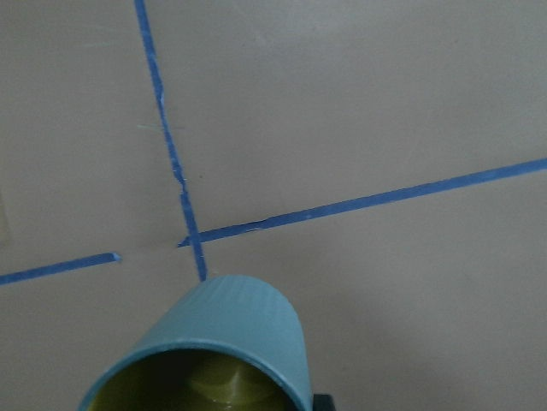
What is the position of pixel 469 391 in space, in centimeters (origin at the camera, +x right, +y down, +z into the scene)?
(18.4, 17.7, 37.2)

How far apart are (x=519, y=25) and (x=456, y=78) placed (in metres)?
0.068

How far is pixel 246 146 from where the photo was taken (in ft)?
1.231

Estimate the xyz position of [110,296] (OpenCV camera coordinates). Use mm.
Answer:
(-166, 94, 401)

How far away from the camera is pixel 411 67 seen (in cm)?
35.5

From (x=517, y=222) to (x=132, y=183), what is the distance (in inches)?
14.28

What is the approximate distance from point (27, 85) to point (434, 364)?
481mm

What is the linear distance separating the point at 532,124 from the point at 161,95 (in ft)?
1.111

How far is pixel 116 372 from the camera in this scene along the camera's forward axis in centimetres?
15.3

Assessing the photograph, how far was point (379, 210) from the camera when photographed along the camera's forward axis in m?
0.367

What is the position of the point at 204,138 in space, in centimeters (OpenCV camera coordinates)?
(-6.7, -6.3, 37.9)

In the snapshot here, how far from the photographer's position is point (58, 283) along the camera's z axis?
406 mm

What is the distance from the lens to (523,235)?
356mm

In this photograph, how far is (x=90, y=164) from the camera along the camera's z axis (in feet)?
1.287

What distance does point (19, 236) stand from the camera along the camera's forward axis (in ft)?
1.333

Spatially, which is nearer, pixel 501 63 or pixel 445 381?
pixel 501 63

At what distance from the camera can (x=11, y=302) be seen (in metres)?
0.413

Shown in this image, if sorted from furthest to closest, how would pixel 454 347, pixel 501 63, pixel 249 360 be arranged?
pixel 454 347 → pixel 501 63 → pixel 249 360

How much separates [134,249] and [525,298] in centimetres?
37.3

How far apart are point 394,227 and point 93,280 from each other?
0.303 m

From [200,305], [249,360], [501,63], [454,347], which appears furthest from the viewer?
[454,347]

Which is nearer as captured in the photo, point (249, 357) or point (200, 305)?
point (249, 357)
